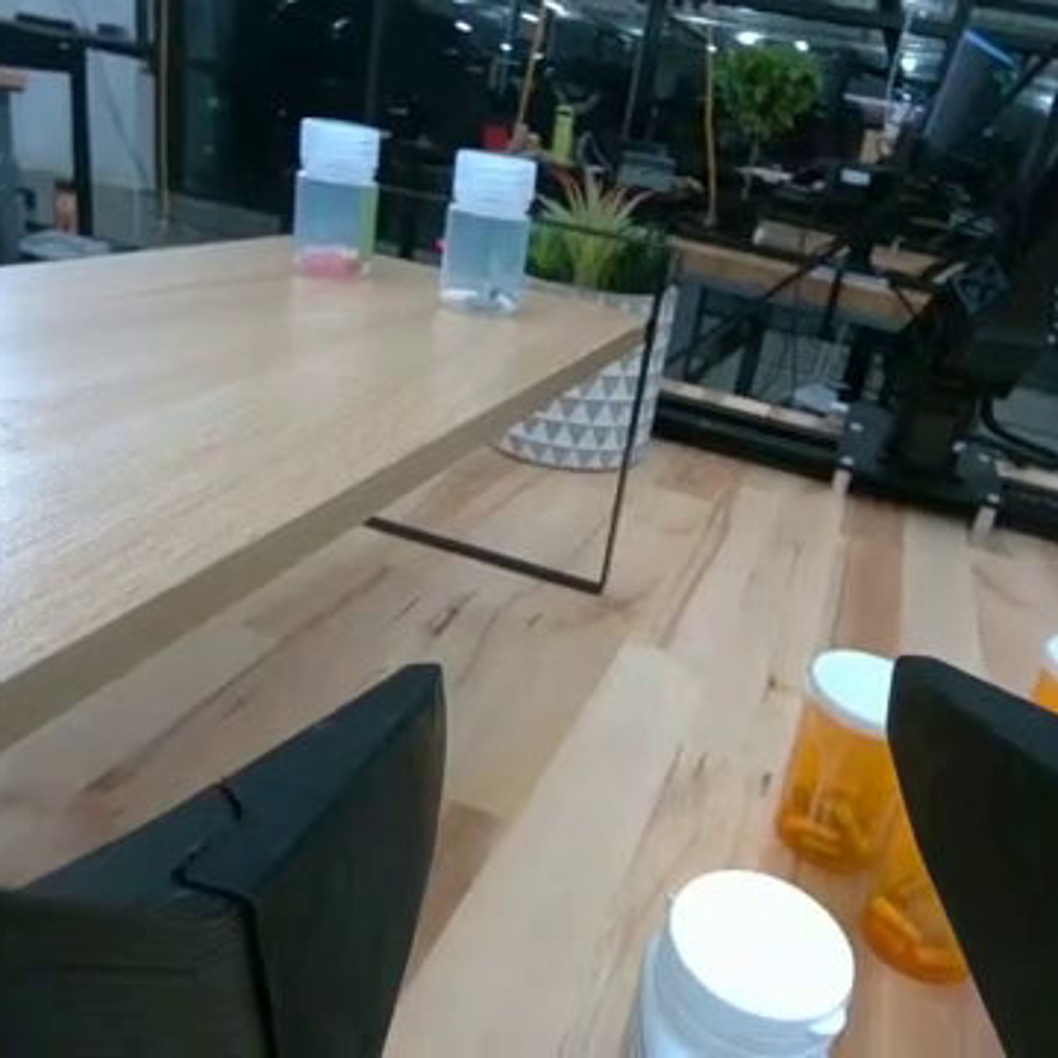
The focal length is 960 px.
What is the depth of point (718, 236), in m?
2.07
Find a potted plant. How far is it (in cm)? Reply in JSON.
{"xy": [601, 254], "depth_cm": 63.3}
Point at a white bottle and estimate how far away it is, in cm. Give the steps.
Position in the image: (750, 968)
Endpoints: (645, 963), (853, 963)
Size in the image = 853 - 645 = 208 px
Physical size ~ 4.2 cm
Depth = focal length * physical size / size in the image = 960 * 4.2 / 208 = 19.4 cm
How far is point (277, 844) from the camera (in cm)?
6.4
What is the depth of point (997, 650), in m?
0.52
